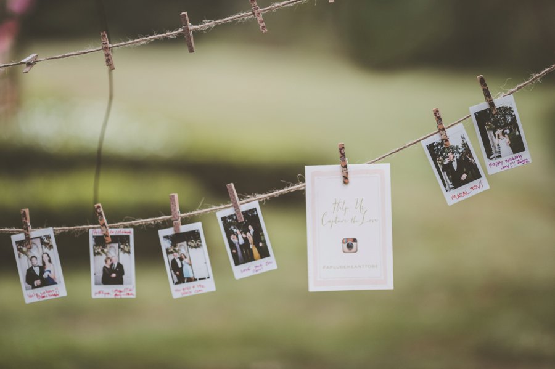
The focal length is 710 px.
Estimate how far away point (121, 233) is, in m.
0.865
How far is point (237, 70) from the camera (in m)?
0.884
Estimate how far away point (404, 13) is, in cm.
88.4
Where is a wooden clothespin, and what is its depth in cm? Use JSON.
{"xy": [343, 163], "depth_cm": 85.2}
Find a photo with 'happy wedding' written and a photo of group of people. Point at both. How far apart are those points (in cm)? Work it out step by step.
Photo with 'happy wedding' written: at (501, 135), depth ≈ 86.6 cm
Photo of group of people: at (456, 165), depth ≈ 86.4 cm
Difference in the image plane ≈ 6.7 cm
Depth difference = 86.6 - 86.4 = 0.2 cm
Total distance = √(difference in the image plane² + depth difference²) = √(6.7² + 0.2²) = 6.7 cm
